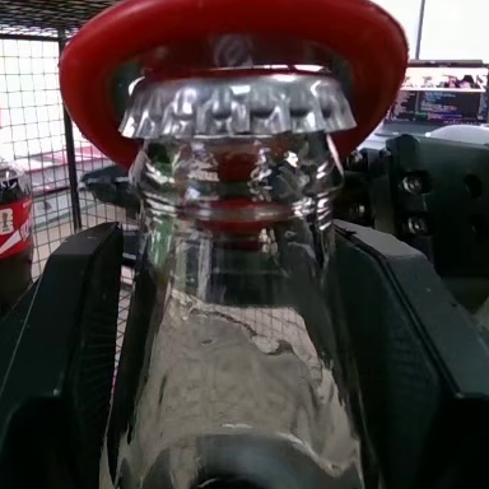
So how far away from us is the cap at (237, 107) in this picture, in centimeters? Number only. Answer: 6.6
